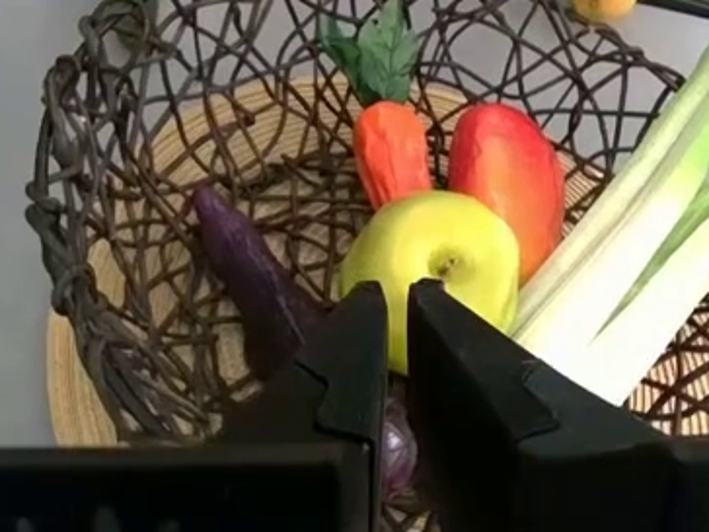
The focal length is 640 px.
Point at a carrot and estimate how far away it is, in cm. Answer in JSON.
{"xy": [390, 151], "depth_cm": 32.8}
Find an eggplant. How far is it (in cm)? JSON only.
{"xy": [248, 275], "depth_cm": 28.2}
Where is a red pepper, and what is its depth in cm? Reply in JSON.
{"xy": [509, 182], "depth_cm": 30.8}
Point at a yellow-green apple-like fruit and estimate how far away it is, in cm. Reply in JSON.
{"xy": [431, 260], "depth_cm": 24.2}
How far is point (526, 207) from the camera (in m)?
0.305
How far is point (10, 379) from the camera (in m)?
0.260
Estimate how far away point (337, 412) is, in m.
0.064
